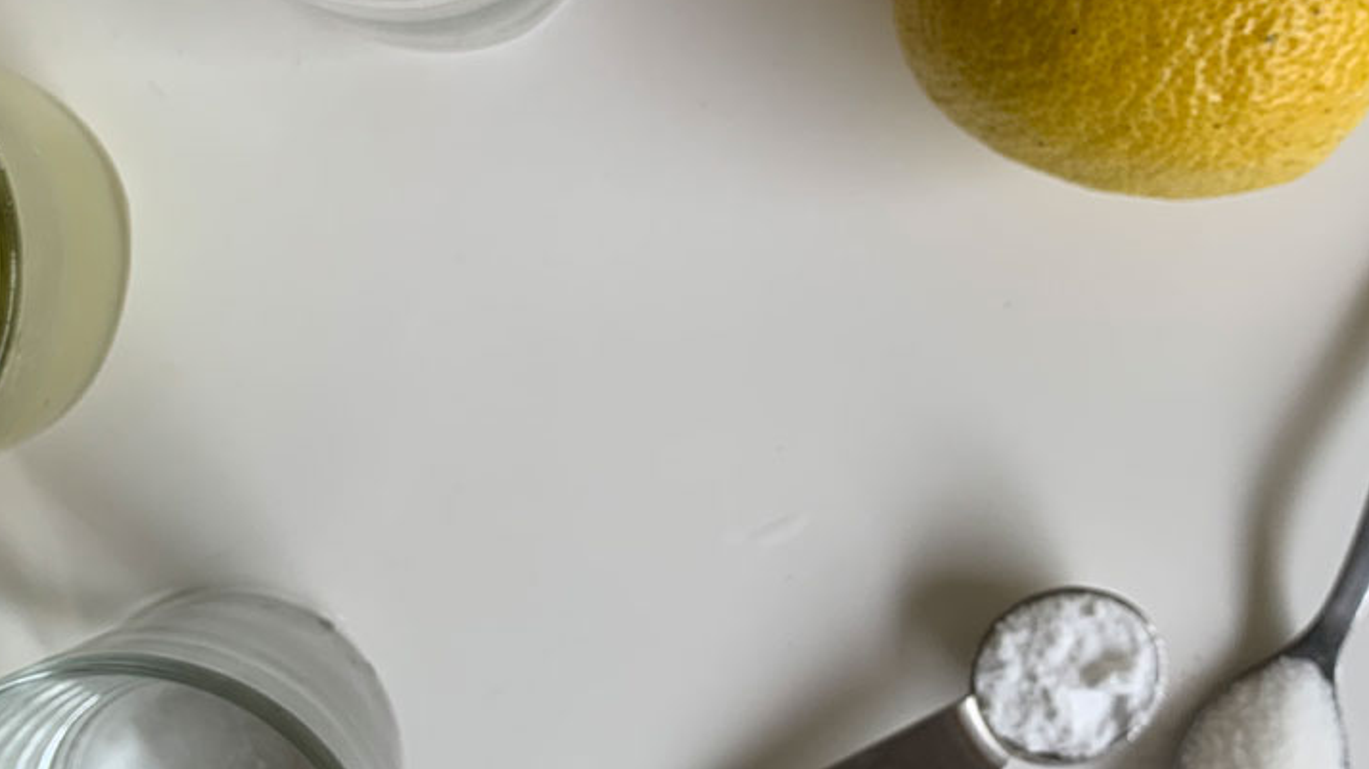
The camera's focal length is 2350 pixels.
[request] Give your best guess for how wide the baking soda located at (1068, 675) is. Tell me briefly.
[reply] roughly 1.0 inches
